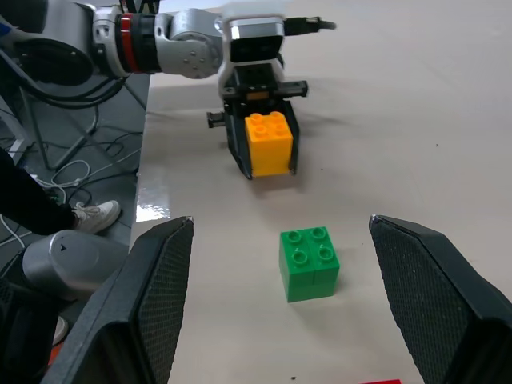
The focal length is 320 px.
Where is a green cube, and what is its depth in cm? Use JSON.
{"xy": [308, 259], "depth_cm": 18.8}
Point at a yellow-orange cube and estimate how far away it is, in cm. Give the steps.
Location: (269, 134)
Endpoints: (266, 115), (274, 174)
Span in the image = sqrt((274 - 266)^2 + (174 - 115)^2) = 60 px
Real span: about 4.9 cm
Distance = focal length * real span / span in the image = 320 * 4.9 / 60 = 26.1 cm
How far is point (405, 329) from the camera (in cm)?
8.1
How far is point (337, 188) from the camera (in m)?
0.28
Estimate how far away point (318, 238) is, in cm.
19.3
